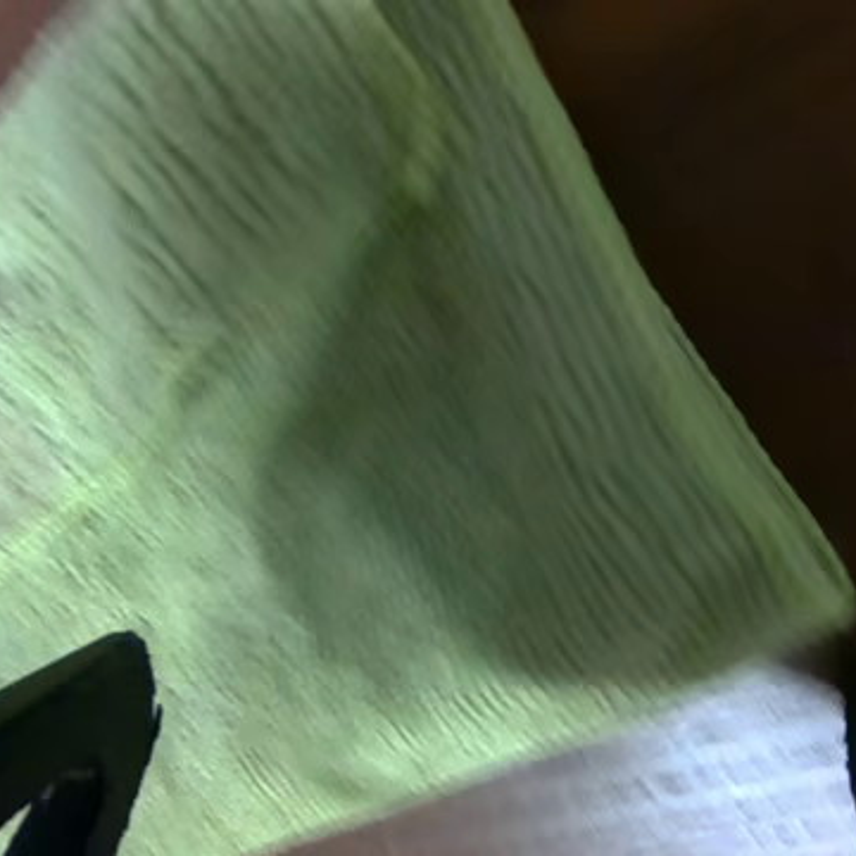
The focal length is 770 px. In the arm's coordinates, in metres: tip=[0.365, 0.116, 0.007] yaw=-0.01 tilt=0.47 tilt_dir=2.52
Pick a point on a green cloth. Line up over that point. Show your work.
Green cloth: pixel (250, 391)
Spot straight below the gripper: (543, 652)
Error right in the picture ≈ -0.048 m
Error up in the picture ≈ 0.036 m
Picture right, in the arm's axes = (cos(yaw), sin(yaw)) = (cos(-0.01), sin(-0.01)) = (1.000, -0.010)
Picture up, in the arm's axes = (-sin(yaw), cos(yaw)) = (0.010, 1.000)
Move = error right × picture right + error up × picture up = -0.048 × (1.000, -0.010) + 0.036 × (0.010, 1.000) = (-0.048, 0.036) m
Target = tip + move = (0.365, 0.116) + (-0.048, 0.036) = (0.317, 0.152) m
Length of the move = √((-0.048)² + 0.036²) = 0.060 m
Lined up before moving (within 0.02 m)? 0.060 ≥ 0.02, so no
